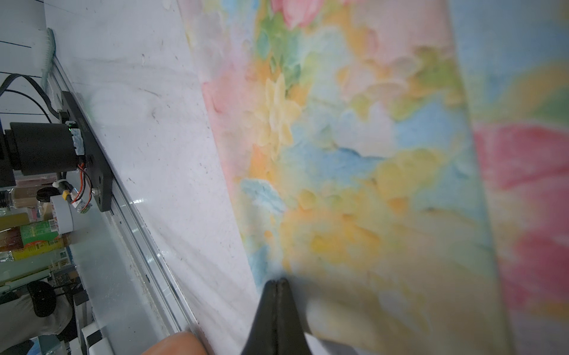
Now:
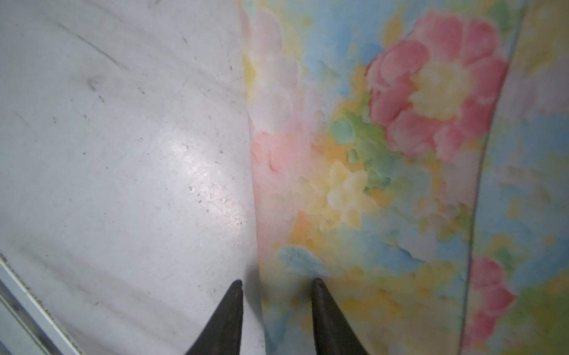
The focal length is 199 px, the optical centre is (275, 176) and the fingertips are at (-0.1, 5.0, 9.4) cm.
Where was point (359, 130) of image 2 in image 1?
[270, 32]
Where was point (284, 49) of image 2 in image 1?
[205, 8]
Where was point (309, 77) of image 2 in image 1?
[230, 16]
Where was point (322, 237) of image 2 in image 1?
[275, 166]
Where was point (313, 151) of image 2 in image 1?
[249, 83]
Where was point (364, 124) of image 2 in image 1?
[271, 22]
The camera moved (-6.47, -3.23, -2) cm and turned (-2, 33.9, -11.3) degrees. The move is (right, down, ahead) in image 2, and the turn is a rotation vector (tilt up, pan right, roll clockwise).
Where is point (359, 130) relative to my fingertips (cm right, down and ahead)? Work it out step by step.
Same point in image 1: (270, 32)
Lens distortion: small
Corrected for the turn = (270, 32) rotated by (2, -33.9, 11.3) degrees = (172, -16)
Shift in x = 172 - 359 = -187 px
Pixels from centre = 172 - 275 = -103 px
Depth = (focal length * move right - pixels from centre * move ahead) / shift = (199 * (-6.47) - (-103) * (-2)) / (-187) = (-1287.53 - 206) / (-187) = -1493.53 / (-187) = 8.0 cm
Right of the camera: about 3.4 cm
Down from the camera: about -1.7 cm
From the fingertips = (right, down, depth) - fingertips = (3.4, -1.7, 8.0) - (-0.1, 5.0, 9.4) = (3.5, -6.7, -1.4) cm
Between the fingers? no
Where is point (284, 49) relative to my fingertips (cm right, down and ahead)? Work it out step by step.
Same point in image 1: (205, 8)
Lens distortion: small
Corrected for the turn = (205, 8) rotated by (2, -33.9, 11.3) degrees = (71, -122)
Shift in x = 71 - 284 = -213 px
Pixels from centre = 71 - 275 = -204 px
Depth = (focal length * move right - pixels from centre * move ahead) / shift = (199 * (-6.47) - (-204) * (-2)) / (-213) = (-1287.53 - 408) / (-213) = -1695.53 / (-213) = 8.0 cm
Right of the camera: about 0.4 cm
Down from the camera: about -4.8 cm
From the fingertips = (right, down, depth) - fingertips = (0.4, -4.8, 8.0) - (-0.1, 5.0, 9.4) = (0.5, -9.8, -1.4) cm
Between the fingers? no
